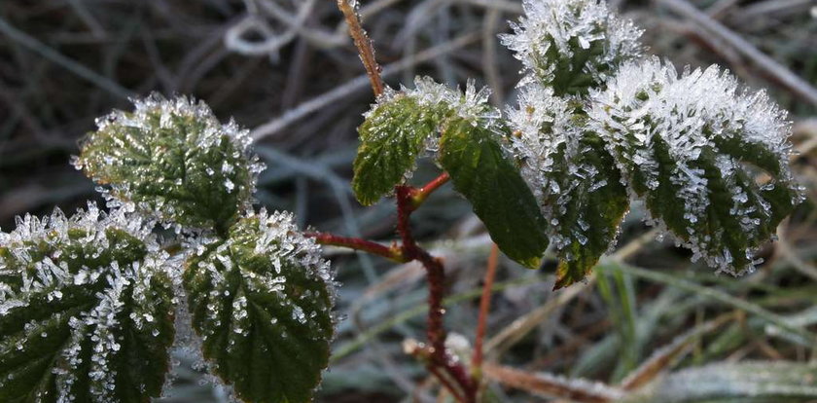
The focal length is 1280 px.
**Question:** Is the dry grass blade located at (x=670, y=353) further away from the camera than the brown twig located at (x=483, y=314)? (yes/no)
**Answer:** yes

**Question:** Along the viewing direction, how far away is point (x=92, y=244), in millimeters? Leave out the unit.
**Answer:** 175

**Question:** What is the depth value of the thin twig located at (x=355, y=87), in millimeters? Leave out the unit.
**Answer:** 325

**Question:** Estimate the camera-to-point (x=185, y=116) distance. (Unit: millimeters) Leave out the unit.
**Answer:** 191

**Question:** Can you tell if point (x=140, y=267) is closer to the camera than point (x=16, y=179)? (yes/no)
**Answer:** yes

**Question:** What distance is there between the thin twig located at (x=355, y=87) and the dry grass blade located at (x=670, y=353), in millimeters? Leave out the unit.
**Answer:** 105

